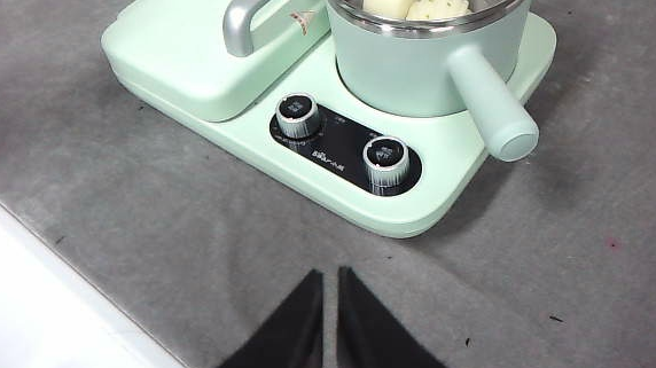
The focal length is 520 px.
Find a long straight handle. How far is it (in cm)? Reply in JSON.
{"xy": [508, 130], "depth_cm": 30.9}
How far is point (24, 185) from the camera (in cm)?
49.6
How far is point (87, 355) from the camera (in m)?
0.38
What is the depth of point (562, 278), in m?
0.37
